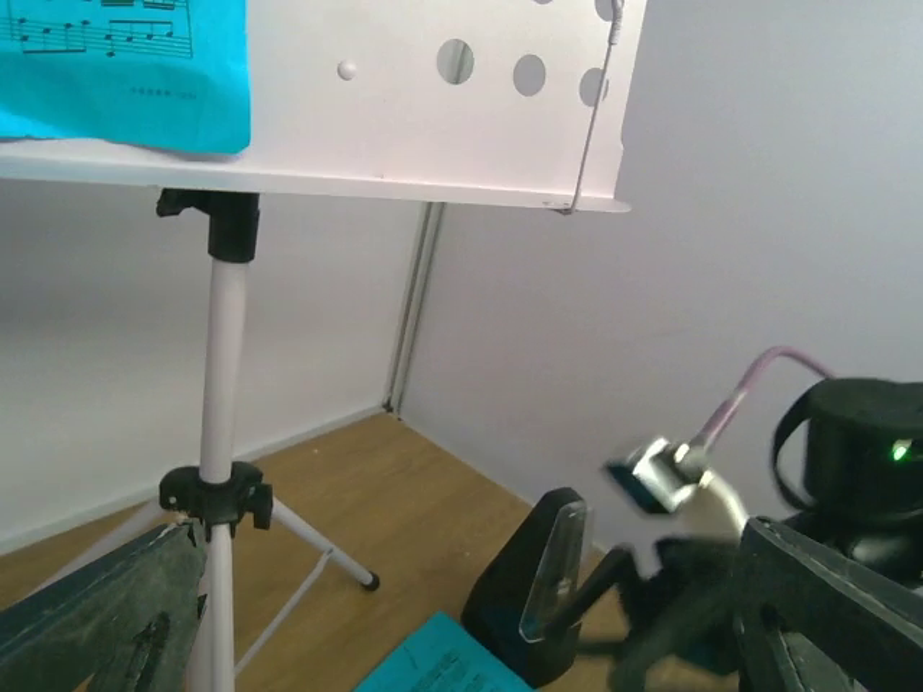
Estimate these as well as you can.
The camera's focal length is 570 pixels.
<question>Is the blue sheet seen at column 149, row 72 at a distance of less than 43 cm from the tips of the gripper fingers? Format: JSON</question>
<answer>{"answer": true}</answer>
